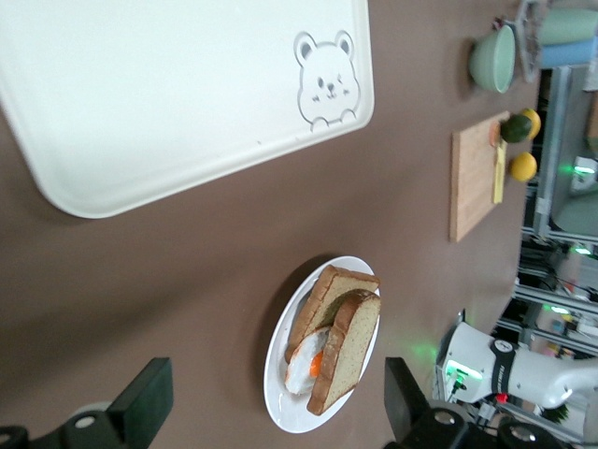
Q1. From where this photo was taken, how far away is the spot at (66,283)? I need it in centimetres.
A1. About 25.4 centimetres.

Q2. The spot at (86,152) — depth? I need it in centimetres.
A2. About 25.1 centimetres.

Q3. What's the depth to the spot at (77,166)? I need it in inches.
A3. About 9.8 inches.

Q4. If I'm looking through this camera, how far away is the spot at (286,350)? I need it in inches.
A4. About 16.6 inches.

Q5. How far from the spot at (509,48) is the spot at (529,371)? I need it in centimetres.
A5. About 69.2 centimetres.

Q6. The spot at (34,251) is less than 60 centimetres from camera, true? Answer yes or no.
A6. Yes.

